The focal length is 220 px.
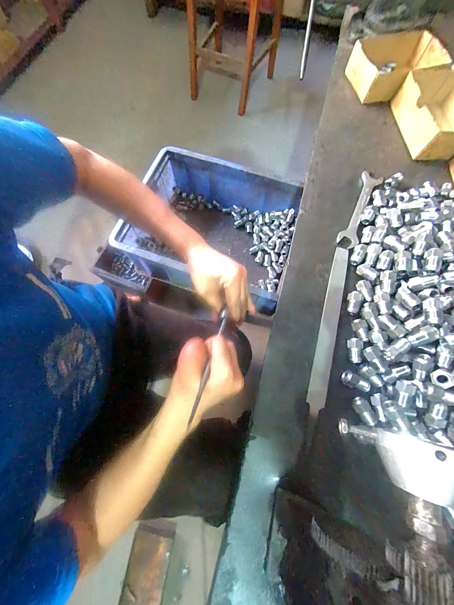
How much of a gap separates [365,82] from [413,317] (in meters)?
0.512

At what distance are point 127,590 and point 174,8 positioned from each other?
3.254 meters

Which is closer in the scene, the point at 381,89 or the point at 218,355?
the point at 218,355

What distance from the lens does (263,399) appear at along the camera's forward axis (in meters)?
0.308

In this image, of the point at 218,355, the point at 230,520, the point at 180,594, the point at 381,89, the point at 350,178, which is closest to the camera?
the point at 218,355

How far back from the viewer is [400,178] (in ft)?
1.336

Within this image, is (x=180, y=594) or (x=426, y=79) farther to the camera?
(x=180, y=594)

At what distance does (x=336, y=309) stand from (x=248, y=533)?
30.7 centimetres

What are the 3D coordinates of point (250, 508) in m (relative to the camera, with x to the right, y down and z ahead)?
(0.028, 0.246, 0.269)

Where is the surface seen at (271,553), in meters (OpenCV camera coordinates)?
(0.050, 0.280, 0.251)

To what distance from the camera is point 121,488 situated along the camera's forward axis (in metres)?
0.272

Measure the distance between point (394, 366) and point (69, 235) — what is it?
1.299m

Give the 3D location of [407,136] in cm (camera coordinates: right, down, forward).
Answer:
(35.2, -32.7, 44.0)

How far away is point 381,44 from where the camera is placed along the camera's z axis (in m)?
0.480

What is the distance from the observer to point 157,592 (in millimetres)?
683

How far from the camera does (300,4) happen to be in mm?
1349

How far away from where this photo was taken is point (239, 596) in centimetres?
24.6

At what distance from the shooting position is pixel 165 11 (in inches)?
65.90

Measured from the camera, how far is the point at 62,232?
41.12 inches

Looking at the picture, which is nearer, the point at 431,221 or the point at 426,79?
the point at 431,221

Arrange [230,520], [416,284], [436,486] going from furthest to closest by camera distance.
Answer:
[416,284]
[230,520]
[436,486]

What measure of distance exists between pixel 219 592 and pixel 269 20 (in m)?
2.332

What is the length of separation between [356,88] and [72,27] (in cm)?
212.1
